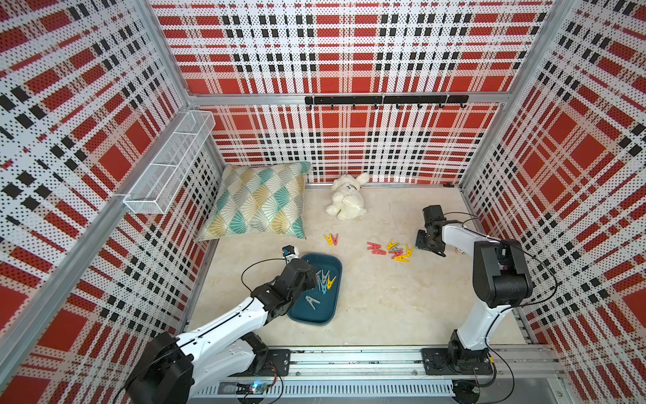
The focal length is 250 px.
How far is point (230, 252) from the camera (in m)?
1.002
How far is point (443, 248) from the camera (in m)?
0.891
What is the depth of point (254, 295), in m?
0.589
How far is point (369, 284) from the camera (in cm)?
91.1
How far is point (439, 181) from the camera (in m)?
1.269
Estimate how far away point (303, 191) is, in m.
1.097
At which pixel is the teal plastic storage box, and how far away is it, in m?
(320, 306), 0.861 m
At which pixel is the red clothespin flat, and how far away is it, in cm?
(376, 247), 100.5 cm
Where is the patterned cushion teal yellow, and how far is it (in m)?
(262, 198), 0.958 m
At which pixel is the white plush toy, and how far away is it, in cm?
(347, 203), 104.6 cm
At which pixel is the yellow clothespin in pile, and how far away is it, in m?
(398, 258), 0.971 m
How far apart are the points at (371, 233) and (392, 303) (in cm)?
30.3
